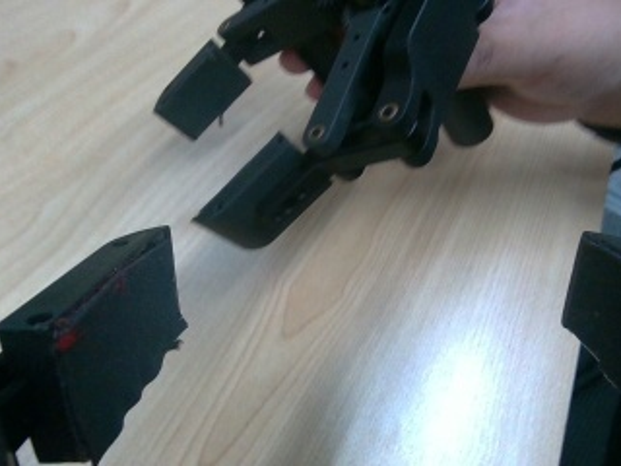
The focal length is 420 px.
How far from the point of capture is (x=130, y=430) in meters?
0.160

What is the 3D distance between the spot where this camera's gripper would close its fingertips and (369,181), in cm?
13.6

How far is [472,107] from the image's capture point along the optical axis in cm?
19.3

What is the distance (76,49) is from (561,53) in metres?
0.273

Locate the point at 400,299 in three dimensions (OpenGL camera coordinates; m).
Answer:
(0.044, -0.033, -0.204)

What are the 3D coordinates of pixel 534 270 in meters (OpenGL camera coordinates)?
(0.122, -0.021, -0.223)

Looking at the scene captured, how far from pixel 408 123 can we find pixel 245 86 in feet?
0.357

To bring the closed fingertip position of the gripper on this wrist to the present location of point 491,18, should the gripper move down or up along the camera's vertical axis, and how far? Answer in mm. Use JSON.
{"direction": "up", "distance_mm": 86}

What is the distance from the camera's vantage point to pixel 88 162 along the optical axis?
0.738 feet

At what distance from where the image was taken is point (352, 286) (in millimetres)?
205

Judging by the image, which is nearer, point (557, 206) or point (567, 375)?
point (567, 375)

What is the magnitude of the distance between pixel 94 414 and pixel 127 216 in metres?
0.159

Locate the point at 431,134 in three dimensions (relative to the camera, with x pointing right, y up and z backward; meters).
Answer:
(0.036, 0.029, -0.122)

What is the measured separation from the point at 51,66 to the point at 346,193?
193 mm

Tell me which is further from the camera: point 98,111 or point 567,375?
point 98,111

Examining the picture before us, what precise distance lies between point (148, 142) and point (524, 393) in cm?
22.9

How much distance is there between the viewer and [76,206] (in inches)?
8.26

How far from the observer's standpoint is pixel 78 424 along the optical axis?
63mm

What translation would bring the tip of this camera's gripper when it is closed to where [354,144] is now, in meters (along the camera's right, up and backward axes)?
(-0.002, 0.034, -0.012)

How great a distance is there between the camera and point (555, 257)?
23.0 cm

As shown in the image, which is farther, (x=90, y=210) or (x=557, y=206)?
(x=557, y=206)

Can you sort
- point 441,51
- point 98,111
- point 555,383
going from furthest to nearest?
point 98,111 > point 555,383 > point 441,51

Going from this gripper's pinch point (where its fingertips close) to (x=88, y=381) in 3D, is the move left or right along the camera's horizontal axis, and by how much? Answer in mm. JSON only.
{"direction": "left", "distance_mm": 49}

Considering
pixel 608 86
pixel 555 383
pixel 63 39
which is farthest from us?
pixel 63 39

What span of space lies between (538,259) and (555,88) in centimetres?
9.9

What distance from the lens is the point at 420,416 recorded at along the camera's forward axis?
0.175 metres

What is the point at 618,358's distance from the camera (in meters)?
0.075
